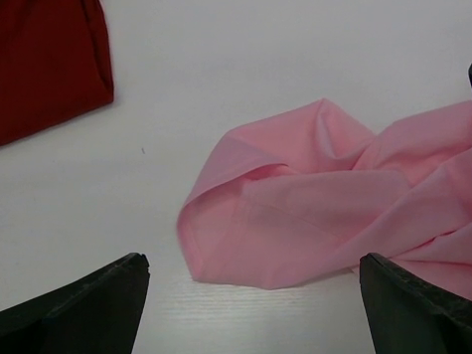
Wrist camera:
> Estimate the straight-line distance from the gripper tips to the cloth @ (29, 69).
About 367 mm straight-line.
